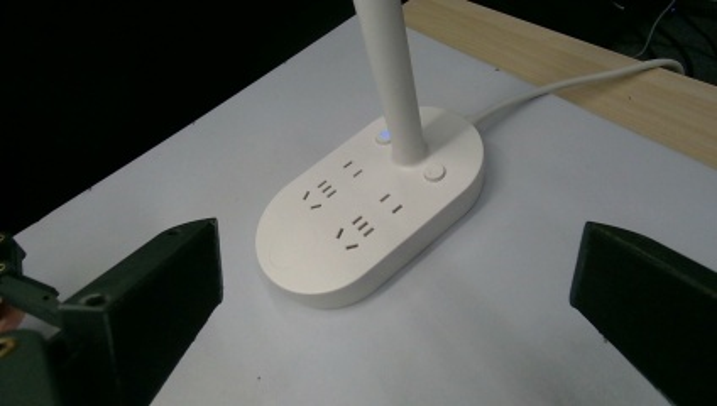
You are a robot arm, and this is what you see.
How far off is pixel (579, 330) from whoever took this picture (centimetres)? Reply in plain English. From the lens, pixel (579, 330) is about 20.1 centimetres away.
distance from camera to pixel (611, 75) (centimetres)? Reply in plain English. In camera coordinates, pixel (611, 75) has a depth of 30.9 centimetres.
What distance separates pixel (582, 186) from the camera (centimetres)? Reply in plain English. From where the picture was taken, pixel (582, 186) is about 24.8 centimetres away.
Camera-to-pixel (636, 195) range (centimetres)? Reply in plain English. Along the camera's viewing axis, pixel (636, 195) is 23.4 centimetres out.
